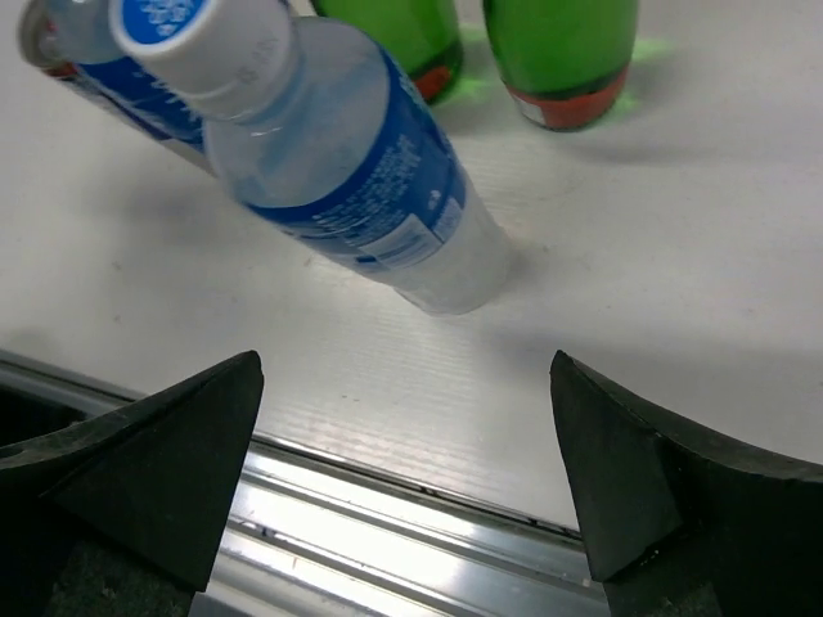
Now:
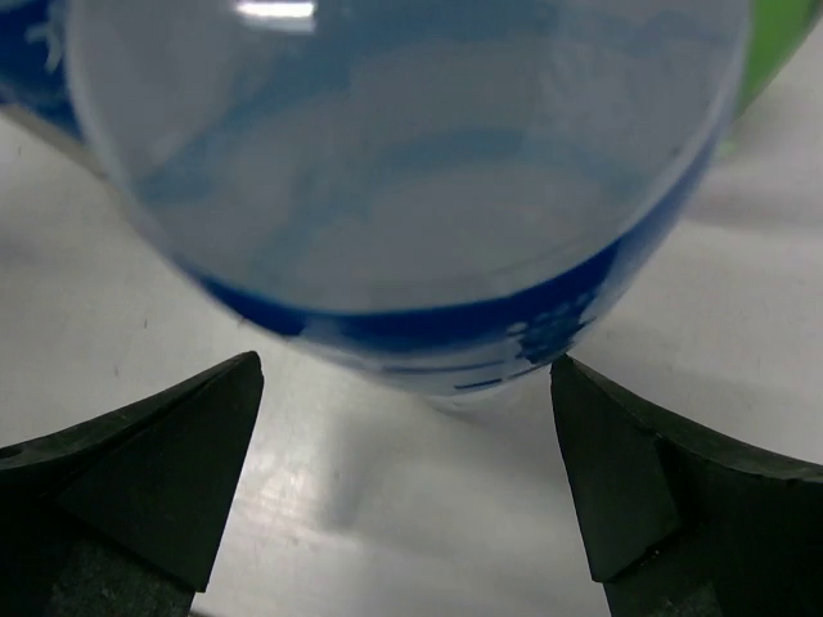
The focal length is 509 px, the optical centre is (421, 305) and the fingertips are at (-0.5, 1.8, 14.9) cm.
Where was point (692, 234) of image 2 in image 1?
[608, 172]
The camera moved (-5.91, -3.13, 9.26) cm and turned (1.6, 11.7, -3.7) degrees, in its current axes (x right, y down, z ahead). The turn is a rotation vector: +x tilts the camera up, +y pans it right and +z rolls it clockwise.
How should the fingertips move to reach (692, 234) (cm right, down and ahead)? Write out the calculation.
Match in image 1: (608, 172)
Lens distortion: small
Without the rotation = (608, 172) rotated by (-1.6, -11.7, 3.7) degrees = (503, 202)
Parallax in x = 503 − 692 = -189 px
Pixels from centre = 503 − 421 = 82 px
Depth = (focal length × move right − pixels from centre × move ahead) ÷ parallax = (509 × (-5.91) − 82 × 9.26) ÷ (-189) = (-3008.19 − 759.32) ÷ (-189) = -3767.51 ÷ (-189) = 19.9 cm
Right of the camera = (x − centre x) × depth ÷ focal length = (692 − 421) × 19.9 ÷ 509 = 10.6 cm
Down from the camera = (y − centre y) × depth ÷ focal length = (234 − 305) × 19.9 ÷ 509 = -2.8 cm
Offset = (right, down, depth) − fingertips = (10.6, -2.8, 19.9) − (-0.5, 1.8, 14.9) = (11.1, -4.6, 5.0) cm
Would closing now pinch that exact spot? no
